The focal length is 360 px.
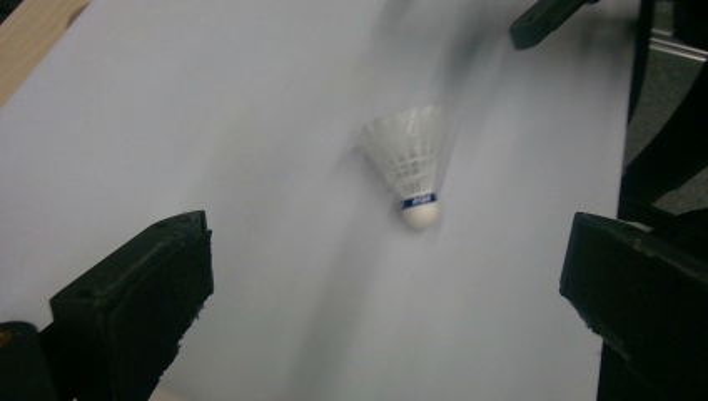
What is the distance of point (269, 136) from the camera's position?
0.968ft

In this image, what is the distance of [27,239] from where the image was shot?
0.879 feet

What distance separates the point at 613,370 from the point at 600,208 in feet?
0.365

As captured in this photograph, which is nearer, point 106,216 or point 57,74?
point 106,216

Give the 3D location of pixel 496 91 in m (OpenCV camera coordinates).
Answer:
(0.123, -0.093, 0.307)

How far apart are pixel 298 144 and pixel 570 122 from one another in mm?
223

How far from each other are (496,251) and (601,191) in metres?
0.098

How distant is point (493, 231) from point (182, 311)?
23.4 centimetres

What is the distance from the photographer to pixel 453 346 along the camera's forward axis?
23.5 centimetres

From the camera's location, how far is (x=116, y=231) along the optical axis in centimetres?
26.9

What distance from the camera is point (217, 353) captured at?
236 mm

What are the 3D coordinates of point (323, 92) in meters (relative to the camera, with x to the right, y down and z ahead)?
(-0.025, -0.092, 0.309)

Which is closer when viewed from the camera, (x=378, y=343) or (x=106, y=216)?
(x=378, y=343)

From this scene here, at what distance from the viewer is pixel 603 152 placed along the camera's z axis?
0.284 meters

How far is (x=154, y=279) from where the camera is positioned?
2.54 inches

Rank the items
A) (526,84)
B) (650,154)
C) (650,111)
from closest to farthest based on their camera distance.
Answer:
(526,84)
(650,154)
(650,111)

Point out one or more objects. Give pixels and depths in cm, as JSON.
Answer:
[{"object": "shuttlecock", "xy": [409, 164], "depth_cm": 24.2}]

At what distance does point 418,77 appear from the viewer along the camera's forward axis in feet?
1.027
